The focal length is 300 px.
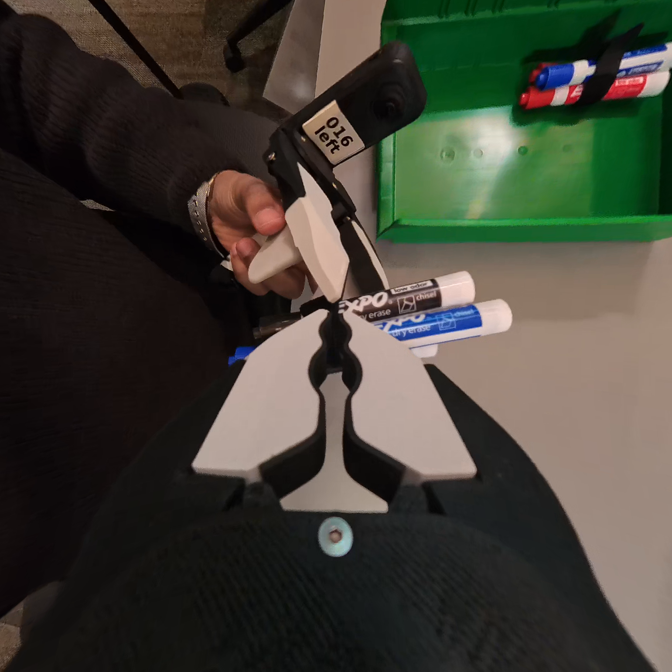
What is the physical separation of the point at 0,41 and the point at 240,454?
0.377m

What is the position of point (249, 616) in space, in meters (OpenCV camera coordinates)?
(-0.012, 0.039, 0.043)

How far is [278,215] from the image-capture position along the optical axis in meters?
0.173

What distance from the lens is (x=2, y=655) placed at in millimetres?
1244

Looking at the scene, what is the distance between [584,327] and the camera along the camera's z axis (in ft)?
1.020

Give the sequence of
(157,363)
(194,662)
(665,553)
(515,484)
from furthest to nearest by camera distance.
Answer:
(665,553) > (157,363) > (515,484) > (194,662)

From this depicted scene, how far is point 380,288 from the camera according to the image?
183 millimetres

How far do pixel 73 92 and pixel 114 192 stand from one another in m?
0.073

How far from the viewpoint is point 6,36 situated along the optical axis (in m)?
0.223

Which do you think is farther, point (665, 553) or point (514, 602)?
point (665, 553)

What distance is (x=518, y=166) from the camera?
309 millimetres

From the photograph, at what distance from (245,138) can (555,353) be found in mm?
391

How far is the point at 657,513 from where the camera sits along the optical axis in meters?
0.310

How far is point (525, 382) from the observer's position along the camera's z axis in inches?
12.58

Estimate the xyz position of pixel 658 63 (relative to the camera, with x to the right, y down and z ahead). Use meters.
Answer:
(0.289, -0.246, 0.263)

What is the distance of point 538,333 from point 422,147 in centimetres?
23.6

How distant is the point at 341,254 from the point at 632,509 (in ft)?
1.345

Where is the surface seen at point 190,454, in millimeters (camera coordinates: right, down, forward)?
(-33, 26, 68)

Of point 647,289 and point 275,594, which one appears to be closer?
point 275,594

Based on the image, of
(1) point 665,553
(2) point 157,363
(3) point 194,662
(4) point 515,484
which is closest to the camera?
(3) point 194,662

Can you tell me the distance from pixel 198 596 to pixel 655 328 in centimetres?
43.5

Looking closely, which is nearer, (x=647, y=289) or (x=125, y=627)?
(x=125, y=627)

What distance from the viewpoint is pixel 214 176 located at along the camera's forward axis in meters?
0.244
